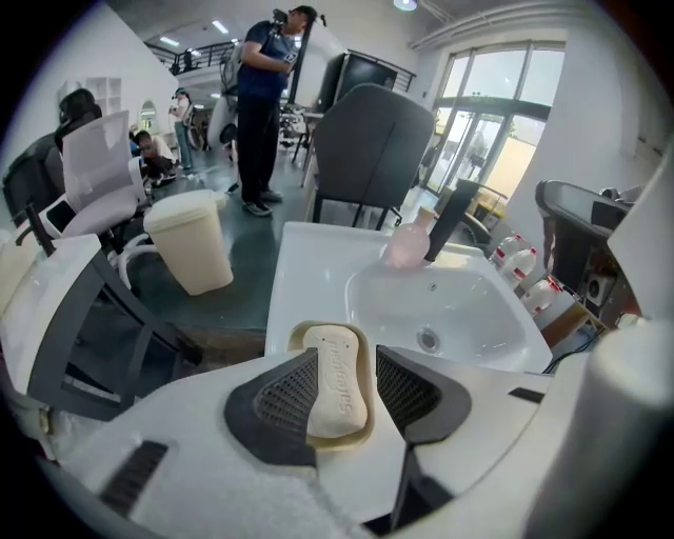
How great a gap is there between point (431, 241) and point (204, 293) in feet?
2.98

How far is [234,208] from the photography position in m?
1.20

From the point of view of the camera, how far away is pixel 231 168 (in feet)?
6.59

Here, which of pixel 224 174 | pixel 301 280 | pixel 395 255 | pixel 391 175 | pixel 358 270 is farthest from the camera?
pixel 224 174

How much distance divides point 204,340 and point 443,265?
1.00 m

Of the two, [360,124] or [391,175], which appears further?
[391,175]

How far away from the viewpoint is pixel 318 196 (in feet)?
2.06

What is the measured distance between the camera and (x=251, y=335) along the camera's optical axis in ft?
1.99

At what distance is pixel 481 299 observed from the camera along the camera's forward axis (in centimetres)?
32.0

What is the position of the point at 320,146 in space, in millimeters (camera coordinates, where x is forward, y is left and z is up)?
(466, 68, 421)

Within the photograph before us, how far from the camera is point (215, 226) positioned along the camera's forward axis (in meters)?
0.50

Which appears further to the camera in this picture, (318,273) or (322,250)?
(322,250)

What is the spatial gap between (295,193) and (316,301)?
1.78m

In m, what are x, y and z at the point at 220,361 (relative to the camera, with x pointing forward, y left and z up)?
(0.626, 0.604, -0.466)

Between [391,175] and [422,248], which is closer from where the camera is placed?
[422,248]

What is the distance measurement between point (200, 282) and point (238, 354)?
393 mm

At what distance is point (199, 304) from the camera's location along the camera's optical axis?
587mm

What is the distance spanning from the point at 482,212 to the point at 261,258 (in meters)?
2.99

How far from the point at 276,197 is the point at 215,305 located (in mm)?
1155

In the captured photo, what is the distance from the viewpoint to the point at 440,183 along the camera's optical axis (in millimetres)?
3254

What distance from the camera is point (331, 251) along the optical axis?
0.875 ft

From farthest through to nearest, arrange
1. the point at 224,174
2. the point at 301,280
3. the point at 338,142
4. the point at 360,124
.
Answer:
the point at 224,174
the point at 338,142
the point at 360,124
the point at 301,280

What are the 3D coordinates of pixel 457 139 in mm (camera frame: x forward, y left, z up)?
(2539, -2670, 2975)
